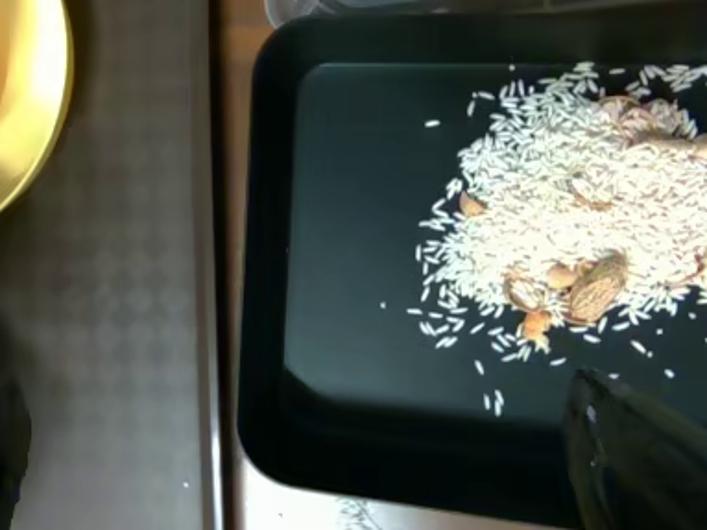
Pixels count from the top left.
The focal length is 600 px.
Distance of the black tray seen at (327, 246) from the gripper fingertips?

17.8 centimetres

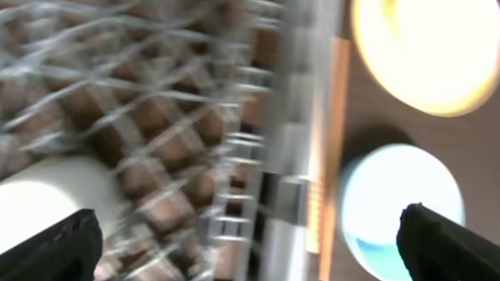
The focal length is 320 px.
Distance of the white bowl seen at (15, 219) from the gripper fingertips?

13.1 centimetres

